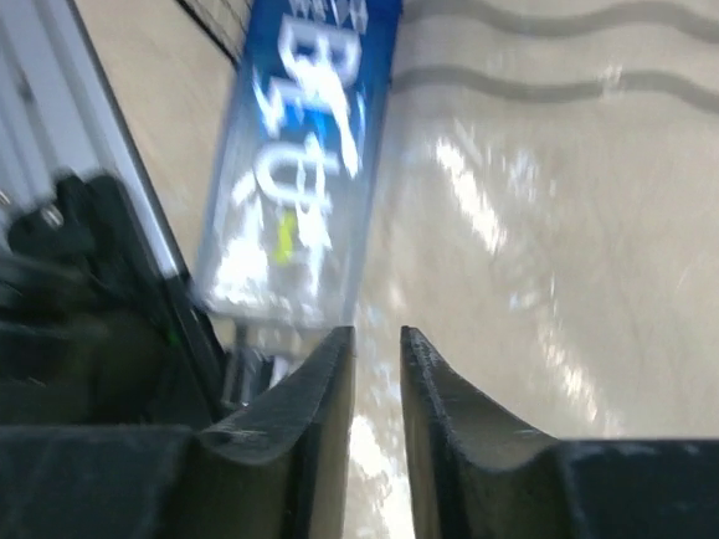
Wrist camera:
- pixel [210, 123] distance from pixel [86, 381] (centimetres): 17
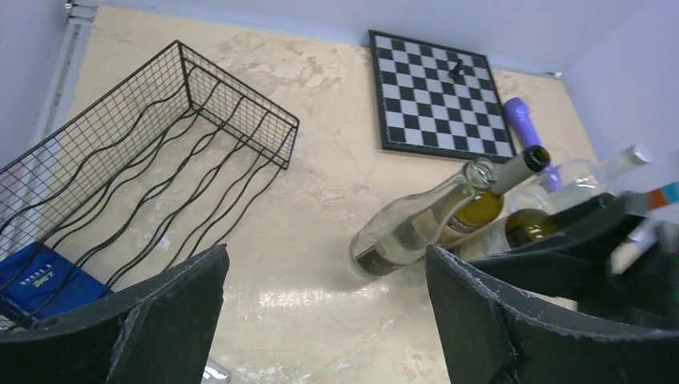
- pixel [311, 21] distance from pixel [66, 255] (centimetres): 61
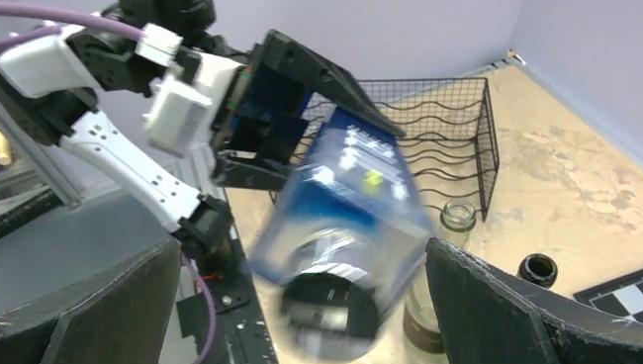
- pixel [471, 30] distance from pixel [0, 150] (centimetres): 116
